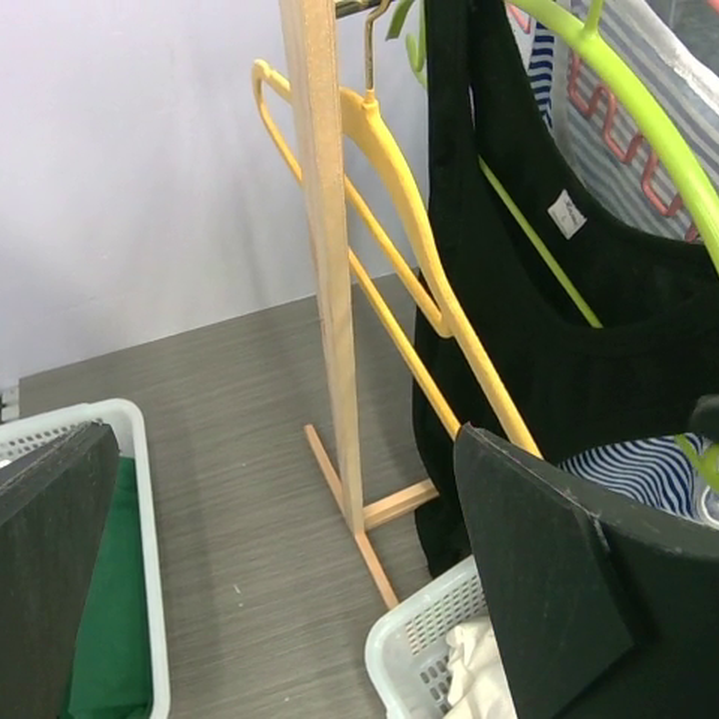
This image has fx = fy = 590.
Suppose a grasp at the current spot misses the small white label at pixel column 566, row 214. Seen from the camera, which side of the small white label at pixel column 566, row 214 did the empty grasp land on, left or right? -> left
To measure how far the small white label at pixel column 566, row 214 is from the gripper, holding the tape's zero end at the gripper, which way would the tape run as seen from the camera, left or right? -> right
